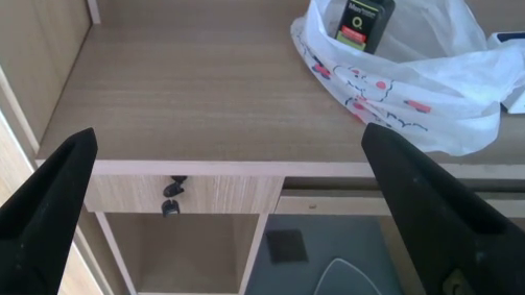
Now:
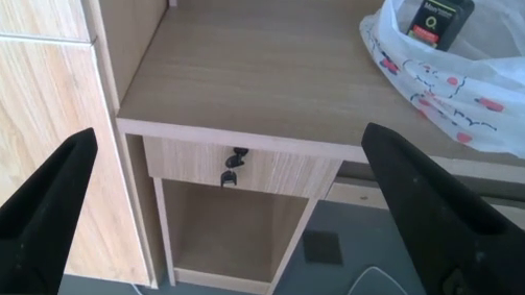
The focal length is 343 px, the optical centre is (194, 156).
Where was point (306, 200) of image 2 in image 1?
[257, 215]
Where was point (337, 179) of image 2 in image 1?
[284, 193]
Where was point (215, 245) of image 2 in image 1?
[178, 262]
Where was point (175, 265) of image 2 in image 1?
[138, 290]
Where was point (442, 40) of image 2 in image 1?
[369, 39]
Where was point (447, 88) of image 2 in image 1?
[377, 92]
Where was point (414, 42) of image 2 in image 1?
[342, 45]
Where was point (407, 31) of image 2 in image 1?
[336, 32]
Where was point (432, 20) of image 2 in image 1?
[358, 20]
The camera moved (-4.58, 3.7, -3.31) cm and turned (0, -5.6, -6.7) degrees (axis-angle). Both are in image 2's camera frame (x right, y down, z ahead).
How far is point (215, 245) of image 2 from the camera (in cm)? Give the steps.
In image 1: (178, 262)
Lens distortion: small
Corrected for the turn = (178, 262) rotated by (0, 5.6, 6.7) degrees = (199, 261)
Disparity in x = 199 - 215 = -16 px
Pixels from centre = 199 - 194 = 5 px
Depth = (focal length * move right - pixels from centre * move ahead) / disparity = (343 * (-4.58) - 5 * (-3.31)) / (-16) = (-1570.94 - (-16.55)) / (-16) = -1554.39 / (-16) = 97.1 cm
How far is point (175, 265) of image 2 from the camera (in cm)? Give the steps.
In image 1: (138, 290)
Lens distortion: small
Corrected for the turn = (138, 290) rotated by (0, 5.6, 6.7) degrees = (157, 283)
Disparity in x = 157 - 175 = -18 px
Pixels from centre = 157 - 194 = -37 px
Depth = (focal length * move right - pixels from centre * move ahead) / disparity = (343 * (-4.58) - (-37) * (-3.31)) / (-18) = (-1570.94 - 122.47) / (-18) = -1693.41 / (-18) = 94.1 cm
